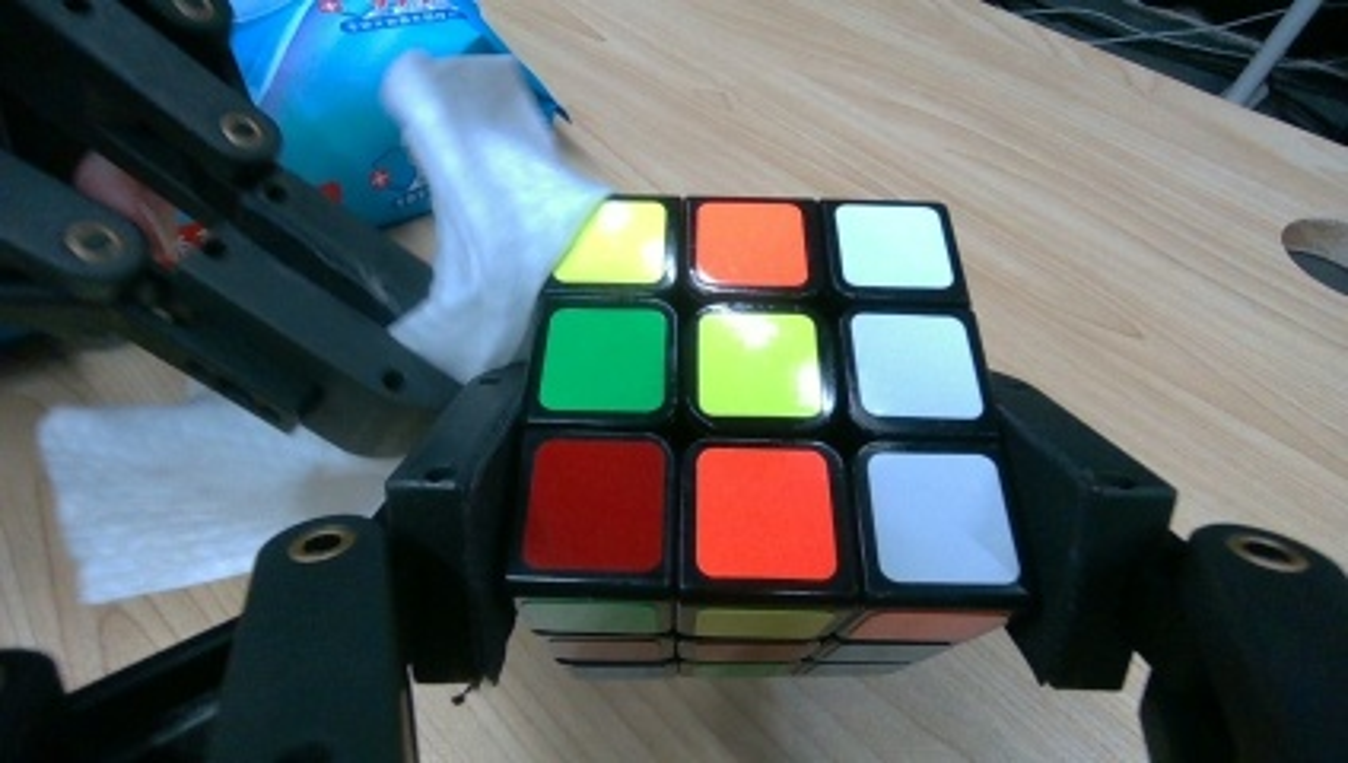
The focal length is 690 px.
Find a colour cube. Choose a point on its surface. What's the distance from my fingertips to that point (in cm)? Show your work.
Where the fingertips would meet: at (727, 421), depth: about 11.2 cm
Colour cube: at (764, 532), depth: about 6.5 cm
Ahead = object depth - fingertip depth = 6.5 - 11.2 = -4.7 cm
Right of the fingertips: about 0.0 cm
Down from the fingertips: about 0.8 cm
Straight-line distance = sqrt(ahead^2 + right^2 + down^2) = sqrt((-4.7)^2 + 0.0^2 + 0.8^2) = 4.8 cm
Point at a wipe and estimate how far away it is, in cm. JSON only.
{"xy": [185, 481], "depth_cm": 11.5}
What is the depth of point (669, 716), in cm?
15.9
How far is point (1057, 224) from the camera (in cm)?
27.4
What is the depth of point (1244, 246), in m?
0.269
